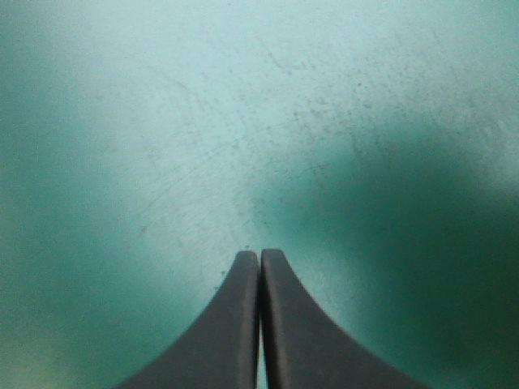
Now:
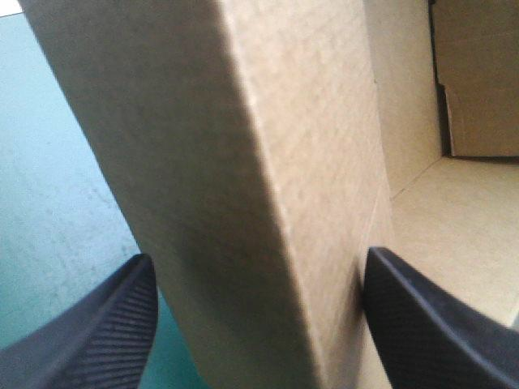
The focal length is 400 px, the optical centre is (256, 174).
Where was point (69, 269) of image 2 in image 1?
[245, 127]
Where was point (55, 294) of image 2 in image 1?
[234, 147]
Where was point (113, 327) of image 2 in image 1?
on the gripper
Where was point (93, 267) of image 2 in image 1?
[266, 128]
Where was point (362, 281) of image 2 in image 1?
on the gripper
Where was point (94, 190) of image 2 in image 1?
[264, 57]
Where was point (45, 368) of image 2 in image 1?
on the gripper
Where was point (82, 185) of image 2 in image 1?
[253, 52]
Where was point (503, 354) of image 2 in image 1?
on the gripper
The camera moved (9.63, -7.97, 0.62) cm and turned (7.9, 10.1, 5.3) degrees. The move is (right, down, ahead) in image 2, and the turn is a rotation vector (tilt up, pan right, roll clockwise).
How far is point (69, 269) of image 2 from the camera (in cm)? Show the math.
In image 1: (245, 127)
Lens distortion: small
Without the rotation = (245, 127) rotated by (-7.9, -10.1, -5.3) degrees = (172, 187)
Disparity in x = 172 - 69 = 103 px
Pixels from centre = 172 - 256 = -84 px
Depth = (focal length * move right - pixels from centre * move ahead) / disparity = (400 * 9.63 - (-84) * 0.62) / 103 = (3852 - (-52.08)) / 103 = 3904.08 / 103 = 37.9 cm
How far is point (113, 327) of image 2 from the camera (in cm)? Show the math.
In image 1: it moves with the camera, so can't triangulate
Depth: about 8.7 cm
